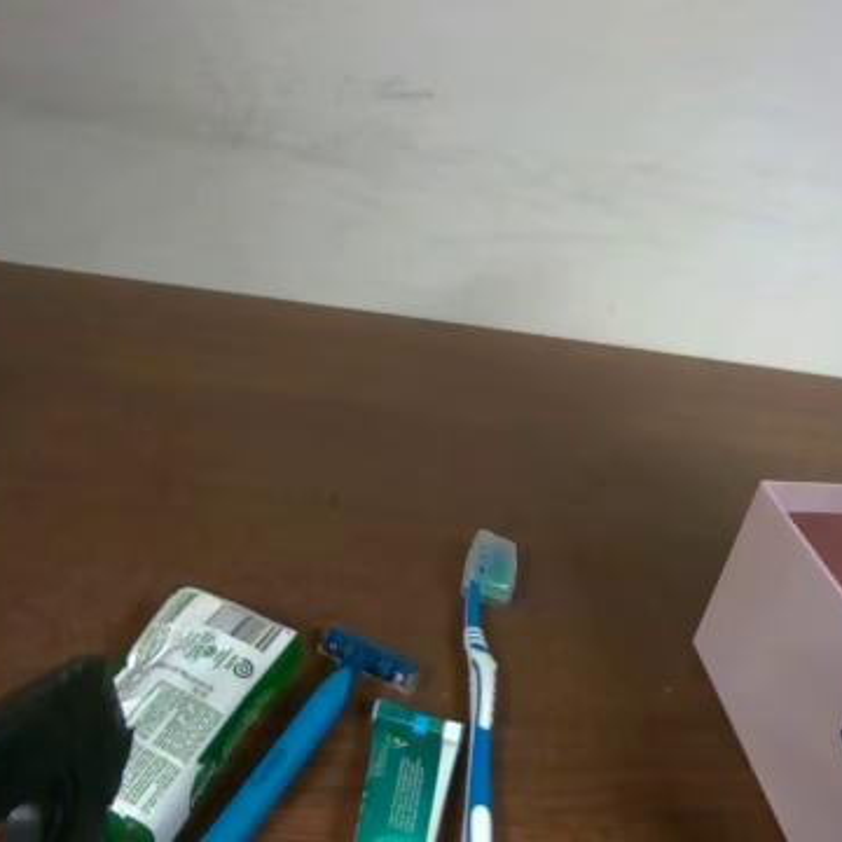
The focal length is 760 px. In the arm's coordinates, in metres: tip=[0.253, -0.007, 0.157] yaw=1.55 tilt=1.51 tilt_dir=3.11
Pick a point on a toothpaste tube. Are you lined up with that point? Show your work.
Toothpaste tube: pixel (417, 740)
Going straight down, the gripper lands: below the picture
Gap right in the picture ≈ -0.001 m
Gap up in the picture ≈ 0.113 m
Picture right, in the arm's axes = (cos(yaw), sin(yaw)) = (cos(1.55), sin(1.55)) = (0.021, 1.000)
Picture up, in the arm's axes = (-sin(yaw), cos(yaw)) = (-1.000, 0.021)
Move = gap right × picture right + gap up × picture up = -0.001 × (0.021, 1.000) + 0.113 × (-1.000, 0.021) = (-0.113, 0.001) m
Target = tip + move = (0.253, -0.007) + (-0.113, 0.001) = (0.140, -0.006) m
Distance to move = √((-0.113)² + 0.001²) = 0.113 m
Lined up (within 0.02 m)? 0.113 ≥ 0.02, so no
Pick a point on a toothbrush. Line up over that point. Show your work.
Toothbrush: pixel (489, 564)
Going straight down, the gripper lands: below the picture
Gap right in the picture ≈ 0.024 m
Gap up in the picture ≈ 0.210 m
Picture right, in the arm's axes = (cos(yaw), sin(yaw)) = (cos(1.55), sin(1.55)) = (0.021, 1.000)
Picture up, in the arm's axes = (-sin(yaw), cos(yaw)) = (-1.000, 0.021)
Move = gap right × picture right + gap up × picture up = 0.024 × (0.021, 1.000) + 0.210 × (-1.000, 0.021) = (-0.209, 0.028) m
Target = tip + move = (0.253, -0.007) + (-0.209, 0.028) = (0.044, 0.021) m
Distance to move = √((-0.209)² + 0.028²) = 0.211 m
Lined up already (within 0.02 m)? 0.211 ≥ 0.02, so no
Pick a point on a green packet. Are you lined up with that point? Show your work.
Green packet: pixel (216, 656)
Going straight down, the gripper lands: below the picture
Gap right in the picture ≈ -0.075 m
Gap up in the picture ≈ 0.121 m
Picture right, in the arm's axes = (cos(yaw), sin(yaw)) = (cos(1.55), sin(1.55)) = (0.021, 1.000)
Picture up, in the arm's axes = (-sin(yaw), cos(yaw)) = (-1.000, 0.021)
Move = gap right × picture right + gap up × picture up = -0.075 × (0.021, 1.000) + 0.121 × (-1.000, 0.021) = (-0.123, -0.072) m
Target = tip + move = (0.253, -0.007) + (-0.123, -0.072) = (0.130, -0.079) m
Distance to move = √((-0.123)² + (-0.072)²) = 0.143 m
Lined up (within 0.02 m)? 0.143 ≥ 0.02, so no
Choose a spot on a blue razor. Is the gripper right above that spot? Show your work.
Blue razor: pixel (366, 658)
Going straight down, the gripper lands: below the picture
Gap right in the picture ≈ -0.025 m
Gap up in the picture ≈ 0.148 m
Picture right, in the arm's axes = (cos(yaw), sin(yaw)) = (cos(1.55), sin(1.55)) = (0.021, 1.000)
Picture up, in the arm's axes = (-sin(yaw), cos(yaw)) = (-1.000, 0.021)
Move = gap right × picture right + gap up × picture up = -0.025 × (0.021, 1.000) + 0.148 × (-1.000, 0.021) = (-0.149, -0.022) m
Target = tip + move = (0.253, -0.007) + (-0.149, -0.022) = (0.104, -0.029) m
Distance to move = √((-0.149)² + (-0.022)²) = 0.151 m
Lined up (within 0.02 m)? 0.151 ≥ 0.02, so no
